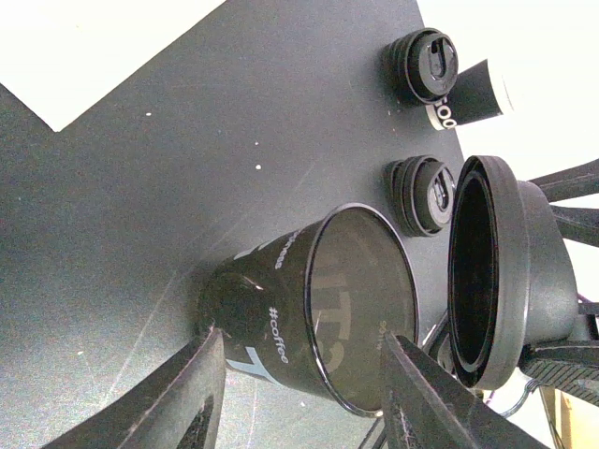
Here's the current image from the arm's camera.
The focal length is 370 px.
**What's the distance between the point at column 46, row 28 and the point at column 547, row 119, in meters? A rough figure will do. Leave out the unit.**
0.69

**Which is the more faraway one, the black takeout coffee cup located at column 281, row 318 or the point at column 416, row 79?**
point at column 416, row 79

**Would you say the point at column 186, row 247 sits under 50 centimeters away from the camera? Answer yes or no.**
yes

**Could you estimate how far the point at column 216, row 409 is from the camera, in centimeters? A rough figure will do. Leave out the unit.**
9

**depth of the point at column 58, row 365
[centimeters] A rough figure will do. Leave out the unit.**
15

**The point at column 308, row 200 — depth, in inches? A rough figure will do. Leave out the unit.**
11

